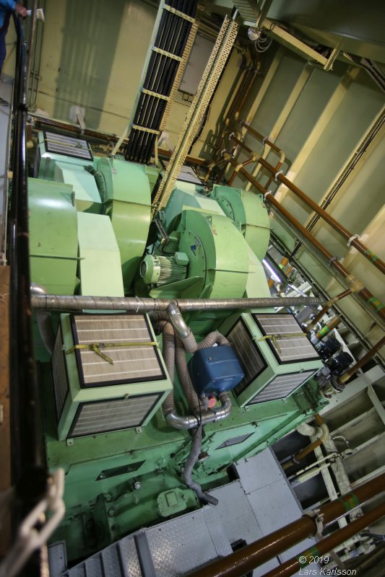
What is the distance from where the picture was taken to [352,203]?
521 centimetres

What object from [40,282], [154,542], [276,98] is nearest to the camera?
[40,282]

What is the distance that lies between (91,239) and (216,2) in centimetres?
494

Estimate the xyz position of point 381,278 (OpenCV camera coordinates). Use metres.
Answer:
(2.87, -0.15, 4.61)

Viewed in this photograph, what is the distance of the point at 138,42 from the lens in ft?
21.4

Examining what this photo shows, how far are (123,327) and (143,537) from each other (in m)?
2.26

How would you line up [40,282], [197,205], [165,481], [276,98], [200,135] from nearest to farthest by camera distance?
[40,282] → [165,481] → [197,205] → [276,98] → [200,135]

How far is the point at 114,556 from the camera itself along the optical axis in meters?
2.87

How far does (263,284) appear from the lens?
3818 mm

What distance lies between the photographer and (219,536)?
341 centimetres

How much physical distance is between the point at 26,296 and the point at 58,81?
24.7 feet

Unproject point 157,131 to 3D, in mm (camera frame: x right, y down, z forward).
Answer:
(-602, -2729, 5277)

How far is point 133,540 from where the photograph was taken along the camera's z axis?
9.81 ft

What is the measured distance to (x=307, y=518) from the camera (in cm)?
143

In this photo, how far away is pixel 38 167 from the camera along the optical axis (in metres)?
4.22

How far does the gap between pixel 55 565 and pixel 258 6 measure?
6.62 metres

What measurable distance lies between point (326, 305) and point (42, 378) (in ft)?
12.9

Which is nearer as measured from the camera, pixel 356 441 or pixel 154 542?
pixel 154 542

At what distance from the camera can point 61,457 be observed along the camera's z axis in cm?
229

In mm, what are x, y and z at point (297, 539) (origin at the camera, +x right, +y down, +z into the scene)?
(483, 1159, 1402)

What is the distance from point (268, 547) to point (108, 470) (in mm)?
1993

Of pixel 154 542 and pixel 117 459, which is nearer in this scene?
pixel 117 459

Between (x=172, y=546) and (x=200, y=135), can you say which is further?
(x=200, y=135)
